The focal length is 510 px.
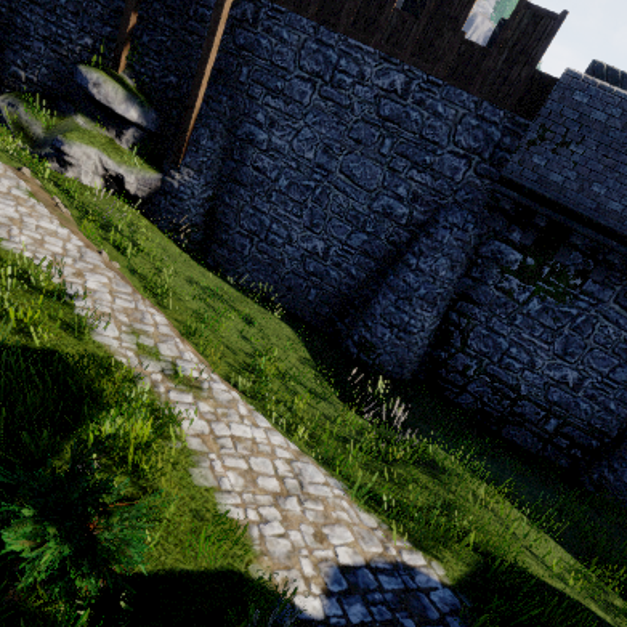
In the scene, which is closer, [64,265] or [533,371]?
[64,265]

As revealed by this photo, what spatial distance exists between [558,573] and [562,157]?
33.6 ft

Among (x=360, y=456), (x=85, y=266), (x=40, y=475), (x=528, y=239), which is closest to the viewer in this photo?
(x=40, y=475)

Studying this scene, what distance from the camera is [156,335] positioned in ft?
27.7

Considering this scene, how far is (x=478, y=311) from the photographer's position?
16.1 meters

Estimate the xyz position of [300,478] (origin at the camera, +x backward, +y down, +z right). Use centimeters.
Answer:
(-697, 232, -19)

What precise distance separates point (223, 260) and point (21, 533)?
51.0 ft

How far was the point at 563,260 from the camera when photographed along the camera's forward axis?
1485 centimetres

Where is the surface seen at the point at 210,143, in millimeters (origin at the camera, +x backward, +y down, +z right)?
(-16953, -5330, -3359)

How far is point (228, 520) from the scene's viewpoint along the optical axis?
223 inches

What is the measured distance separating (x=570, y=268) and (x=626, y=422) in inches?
187

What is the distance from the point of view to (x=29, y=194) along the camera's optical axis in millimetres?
11014

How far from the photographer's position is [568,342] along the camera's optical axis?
15.5m

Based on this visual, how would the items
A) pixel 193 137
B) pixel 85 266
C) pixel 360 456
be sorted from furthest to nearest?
pixel 193 137, pixel 85 266, pixel 360 456

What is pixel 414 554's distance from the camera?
6747 mm

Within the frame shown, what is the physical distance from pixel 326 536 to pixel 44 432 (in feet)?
11.8

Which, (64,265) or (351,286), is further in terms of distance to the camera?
(351,286)

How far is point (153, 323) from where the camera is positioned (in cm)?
875

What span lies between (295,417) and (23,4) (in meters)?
16.6

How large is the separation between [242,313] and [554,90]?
9197 mm

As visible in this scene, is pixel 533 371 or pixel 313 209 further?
pixel 313 209

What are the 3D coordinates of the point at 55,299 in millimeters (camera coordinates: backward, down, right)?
(-7748, -221, -4066)

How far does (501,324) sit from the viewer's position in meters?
16.0
